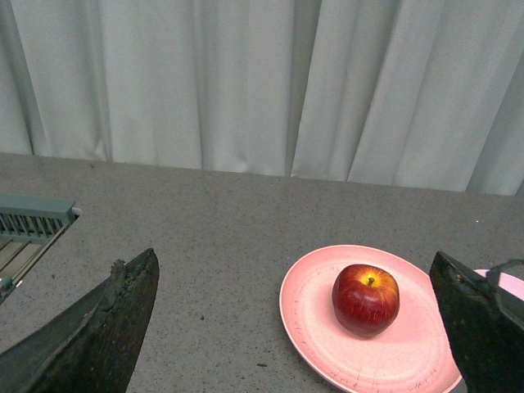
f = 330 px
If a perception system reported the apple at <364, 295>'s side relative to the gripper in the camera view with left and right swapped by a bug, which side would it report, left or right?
left

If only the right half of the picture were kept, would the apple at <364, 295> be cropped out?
no

